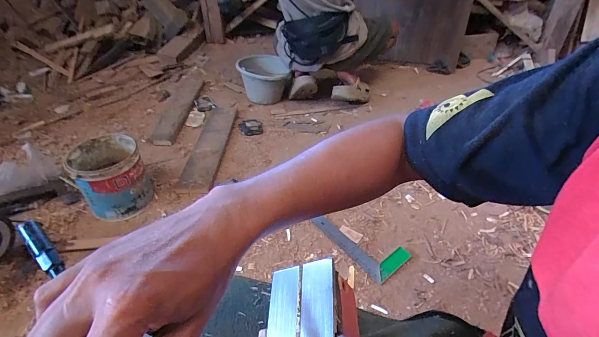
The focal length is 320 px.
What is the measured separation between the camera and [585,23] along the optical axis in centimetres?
207.1

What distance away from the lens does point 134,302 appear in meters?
0.15

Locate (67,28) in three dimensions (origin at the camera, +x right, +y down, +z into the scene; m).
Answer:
(-1.661, -0.997, 2.274)

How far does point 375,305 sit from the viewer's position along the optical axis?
0.75 m

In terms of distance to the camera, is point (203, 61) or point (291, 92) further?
point (203, 61)

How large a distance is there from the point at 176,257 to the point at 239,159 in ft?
3.44

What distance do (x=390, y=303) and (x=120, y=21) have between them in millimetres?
2457

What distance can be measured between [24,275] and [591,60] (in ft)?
3.83

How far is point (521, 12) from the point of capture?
2098 millimetres

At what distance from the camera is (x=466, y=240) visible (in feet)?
2.99

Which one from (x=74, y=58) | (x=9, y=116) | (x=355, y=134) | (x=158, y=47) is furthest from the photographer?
(x=158, y=47)

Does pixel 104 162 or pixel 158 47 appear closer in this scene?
pixel 104 162

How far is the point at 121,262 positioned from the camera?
0.17 m

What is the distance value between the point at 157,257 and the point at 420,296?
75.3cm

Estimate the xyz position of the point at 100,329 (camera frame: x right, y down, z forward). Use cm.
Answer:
(-9.3, 7.5, 14.9)

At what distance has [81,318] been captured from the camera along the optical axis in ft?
0.53

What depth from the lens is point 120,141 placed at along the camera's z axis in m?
1.01

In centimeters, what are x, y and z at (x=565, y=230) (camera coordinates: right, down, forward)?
(19.4, 4.5, 23.2)

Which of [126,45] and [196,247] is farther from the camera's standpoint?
[126,45]

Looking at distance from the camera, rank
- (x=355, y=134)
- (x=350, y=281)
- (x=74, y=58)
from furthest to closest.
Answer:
1. (x=74, y=58)
2. (x=350, y=281)
3. (x=355, y=134)

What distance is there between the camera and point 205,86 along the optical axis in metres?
1.77

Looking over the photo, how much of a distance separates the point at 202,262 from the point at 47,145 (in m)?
1.49

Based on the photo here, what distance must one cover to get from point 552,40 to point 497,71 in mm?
356
